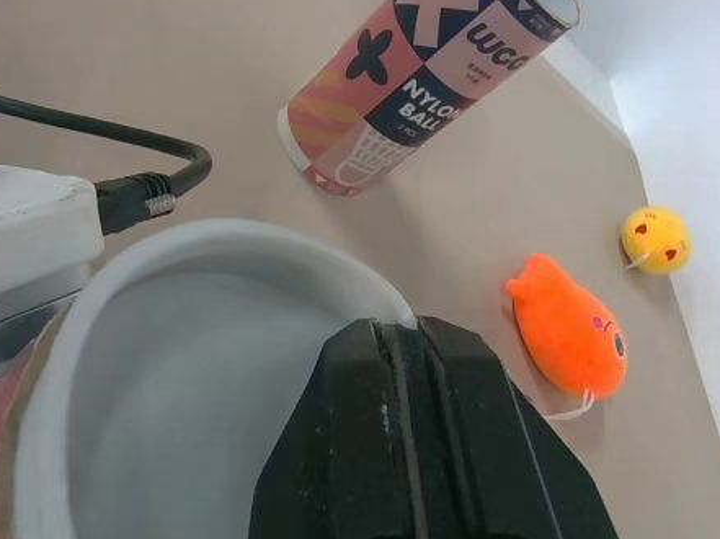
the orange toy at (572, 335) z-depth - 399 mm.
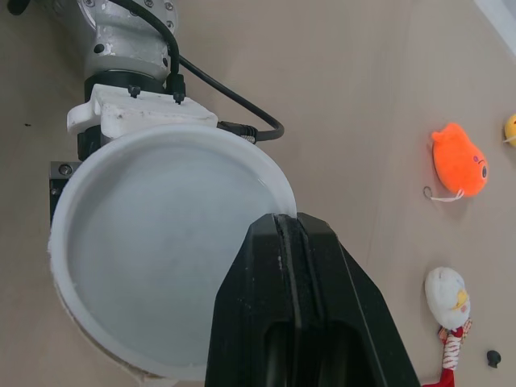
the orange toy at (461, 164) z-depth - 402 mm.
